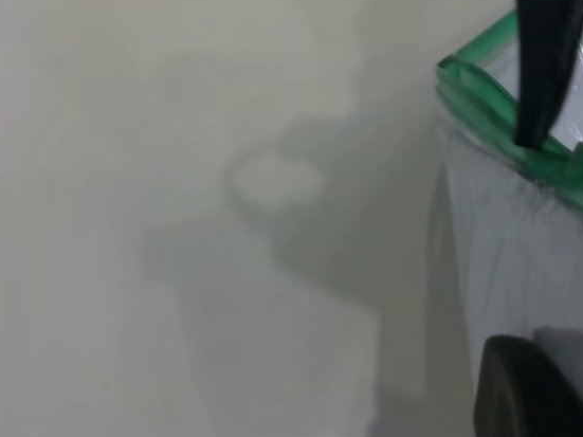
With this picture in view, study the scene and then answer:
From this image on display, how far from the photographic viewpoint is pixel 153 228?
322mm

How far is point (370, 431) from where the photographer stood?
0.277m

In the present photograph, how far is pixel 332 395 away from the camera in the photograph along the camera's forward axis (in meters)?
0.284

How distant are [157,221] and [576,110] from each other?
217 mm

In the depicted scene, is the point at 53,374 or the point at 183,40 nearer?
the point at 53,374

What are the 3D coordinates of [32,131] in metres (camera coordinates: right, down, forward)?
(-0.137, -0.046, 0.348)

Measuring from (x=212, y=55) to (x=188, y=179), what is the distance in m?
0.075

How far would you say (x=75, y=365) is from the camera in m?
0.298

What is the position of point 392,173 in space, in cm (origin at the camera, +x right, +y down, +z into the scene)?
(5.0, -2.3, 32.5)

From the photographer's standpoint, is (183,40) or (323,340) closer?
(323,340)

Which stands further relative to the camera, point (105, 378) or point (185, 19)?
point (185, 19)

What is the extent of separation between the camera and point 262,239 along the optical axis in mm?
315

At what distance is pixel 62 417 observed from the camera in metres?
0.289

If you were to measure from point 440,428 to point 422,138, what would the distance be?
0.142 m

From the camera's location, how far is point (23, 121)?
1.151ft

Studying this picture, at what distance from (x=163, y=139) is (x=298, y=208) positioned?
0.082 m

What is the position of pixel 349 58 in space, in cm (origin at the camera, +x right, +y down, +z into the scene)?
(3.1, -8.6, 35.2)

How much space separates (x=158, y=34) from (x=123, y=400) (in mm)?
200

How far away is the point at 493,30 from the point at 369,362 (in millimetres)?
192

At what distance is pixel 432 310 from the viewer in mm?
296

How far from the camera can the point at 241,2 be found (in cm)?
37.1
